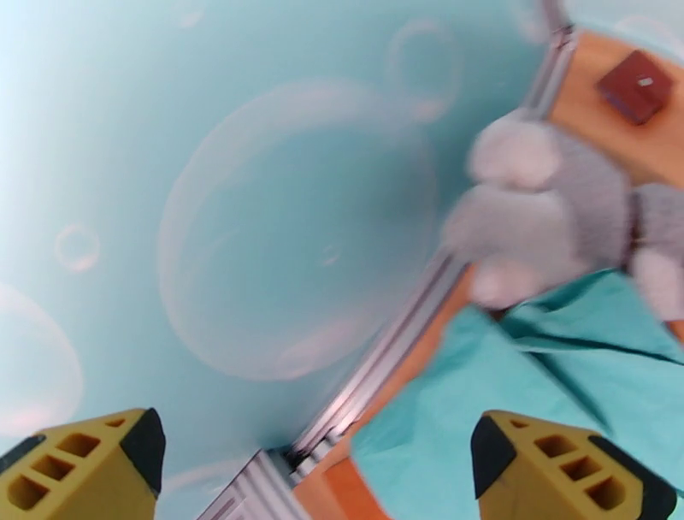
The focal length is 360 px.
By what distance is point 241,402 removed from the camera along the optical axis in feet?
1.107

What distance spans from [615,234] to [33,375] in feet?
1.395

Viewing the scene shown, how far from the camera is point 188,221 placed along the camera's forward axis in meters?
0.232

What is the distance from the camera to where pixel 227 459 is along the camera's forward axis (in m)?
0.371

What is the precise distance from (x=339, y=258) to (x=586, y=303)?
0.701ft

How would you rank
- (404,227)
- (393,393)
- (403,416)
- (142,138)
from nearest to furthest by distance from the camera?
(142,138)
(403,416)
(393,393)
(404,227)

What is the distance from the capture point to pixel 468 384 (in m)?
0.268

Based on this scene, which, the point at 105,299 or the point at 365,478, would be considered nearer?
the point at 105,299

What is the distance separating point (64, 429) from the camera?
0.207 ft

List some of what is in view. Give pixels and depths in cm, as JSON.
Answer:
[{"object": "grey plush toy", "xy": [546, 214], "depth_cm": 18.2}]

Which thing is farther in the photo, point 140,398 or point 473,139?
point 473,139

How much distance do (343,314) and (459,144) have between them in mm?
218

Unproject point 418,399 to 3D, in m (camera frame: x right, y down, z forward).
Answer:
(0.084, 0.118, 0.286)

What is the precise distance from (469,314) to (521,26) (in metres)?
0.375

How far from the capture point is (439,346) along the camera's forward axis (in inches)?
12.08

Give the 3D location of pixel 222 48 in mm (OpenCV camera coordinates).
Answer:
(-62, -134, 189)

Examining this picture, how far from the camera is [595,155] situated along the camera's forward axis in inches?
6.82

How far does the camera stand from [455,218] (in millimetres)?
220
